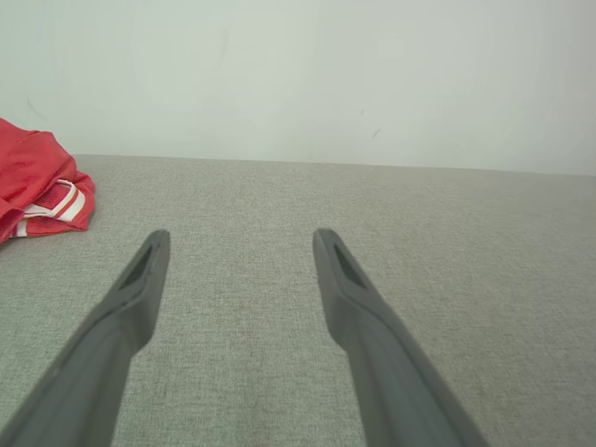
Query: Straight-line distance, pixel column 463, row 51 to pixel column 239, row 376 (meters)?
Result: My estimate is 0.625 m.
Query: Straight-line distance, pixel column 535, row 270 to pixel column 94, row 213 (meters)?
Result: My estimate is 0.380 m.
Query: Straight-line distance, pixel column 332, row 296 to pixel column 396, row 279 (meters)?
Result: My estimate is 0.201 m.
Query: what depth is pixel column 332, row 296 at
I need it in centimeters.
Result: It's roughly 8.9 cm from the lens.
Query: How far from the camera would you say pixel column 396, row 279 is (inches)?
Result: Roughly 10.9 in from the viewpoint.
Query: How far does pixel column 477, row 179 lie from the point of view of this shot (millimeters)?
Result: It's about 485 mm away.
